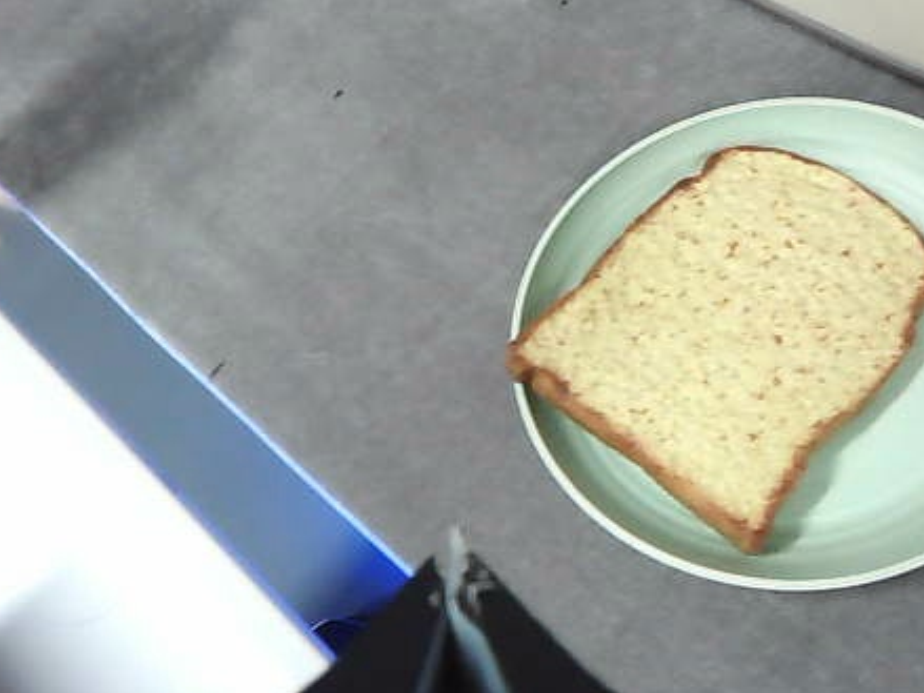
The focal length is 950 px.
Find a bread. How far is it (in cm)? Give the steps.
Location: (754, 306)
Endpoints: (626, 233), (857, 409)
Size in the image = √((857 - 626)² + (409 - 233)²) = 290 px
Real size ≈ 10.8 cm
Distance from the camera = focal length × real size / size in the image = 950 × 10.8 / 290 = 35.4 cm
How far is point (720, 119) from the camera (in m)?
0.390
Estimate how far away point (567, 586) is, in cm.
36.1
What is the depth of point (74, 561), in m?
0.420
